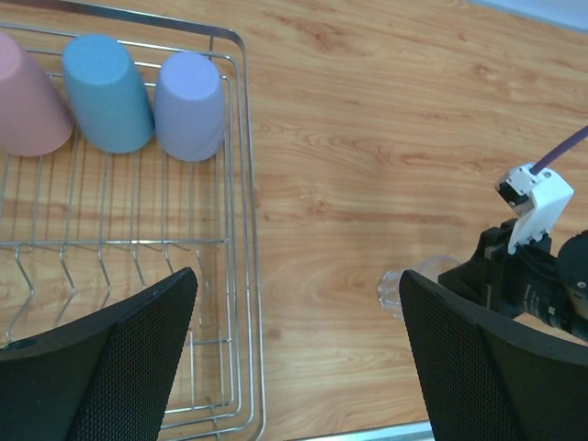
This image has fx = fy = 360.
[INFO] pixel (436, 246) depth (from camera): 52.1 cm
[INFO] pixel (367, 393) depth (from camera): 43.8 cm
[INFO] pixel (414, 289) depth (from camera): 12.8 cm
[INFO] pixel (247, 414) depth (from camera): 39.3 cm
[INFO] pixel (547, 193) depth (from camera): 30.7 cm
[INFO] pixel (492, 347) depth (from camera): 7.7 cm
